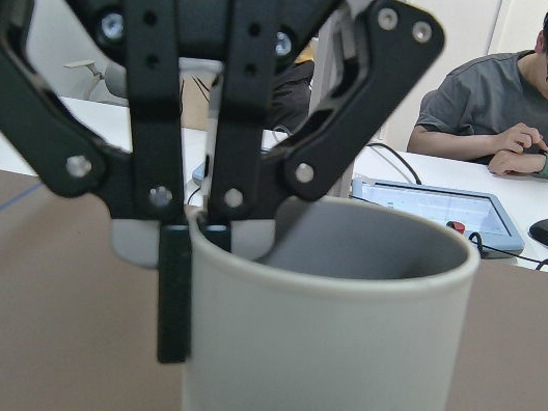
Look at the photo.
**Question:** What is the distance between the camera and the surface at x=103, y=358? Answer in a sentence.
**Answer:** The surface at x=103, y=358 sits 0.413 m from the camera.

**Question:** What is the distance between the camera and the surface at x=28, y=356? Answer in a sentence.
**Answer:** The surface at x=28, y=356 sits 0.408 m from the camera.

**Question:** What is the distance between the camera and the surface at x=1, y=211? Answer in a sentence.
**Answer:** The surface at x=1, y=211 sits 0.614 m from the camera.

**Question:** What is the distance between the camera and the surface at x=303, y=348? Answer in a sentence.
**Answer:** The surface at x=303, y=348 sits 0.100 m from the camera.

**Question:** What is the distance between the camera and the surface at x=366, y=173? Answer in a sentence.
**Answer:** The surface at x=366, y=173 sits 1.107 m from the camera.

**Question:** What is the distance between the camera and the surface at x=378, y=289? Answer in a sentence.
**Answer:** The surface at x=378, y=289 sits 0.097 m from the camera.

